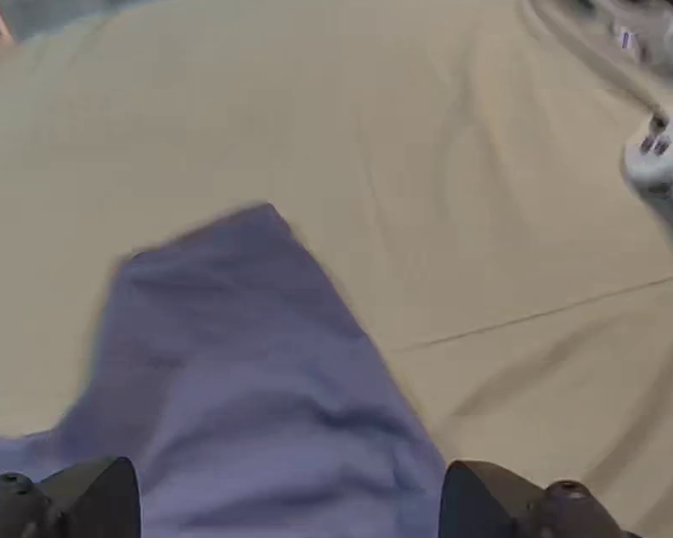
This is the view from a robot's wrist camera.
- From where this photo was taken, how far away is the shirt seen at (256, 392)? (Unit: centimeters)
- Around 23.9cm
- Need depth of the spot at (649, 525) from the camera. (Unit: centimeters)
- Around 17.2cm
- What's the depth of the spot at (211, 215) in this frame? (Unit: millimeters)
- Around 336mm
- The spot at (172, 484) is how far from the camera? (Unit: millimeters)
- Around 213mm
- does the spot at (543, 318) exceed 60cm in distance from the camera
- No
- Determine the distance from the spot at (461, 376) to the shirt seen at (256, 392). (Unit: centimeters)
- Around 10.4cm
